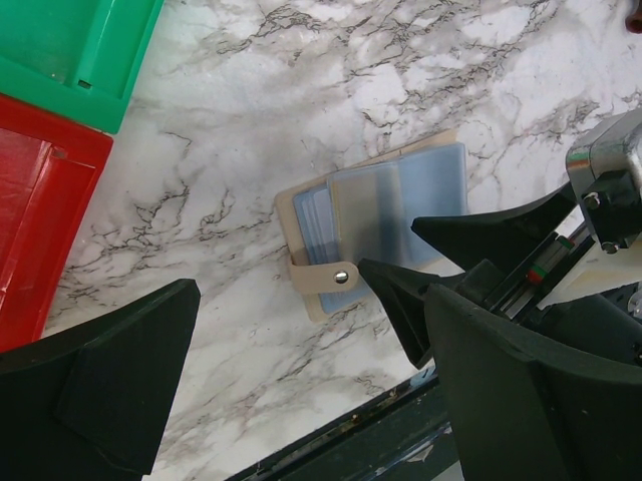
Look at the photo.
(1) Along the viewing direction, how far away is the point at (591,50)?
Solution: Approx. 367 millimeters.
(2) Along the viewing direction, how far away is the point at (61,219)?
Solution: Approx. 169 millimeters.
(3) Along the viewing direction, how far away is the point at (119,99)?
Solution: Approx. 169 millimeters.
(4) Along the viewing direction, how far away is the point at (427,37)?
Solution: Approx. 278 millimeters.
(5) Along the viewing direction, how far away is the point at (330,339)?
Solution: Approx. 312 millimeters.
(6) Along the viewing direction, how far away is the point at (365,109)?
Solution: Approx. 270 millimeters.
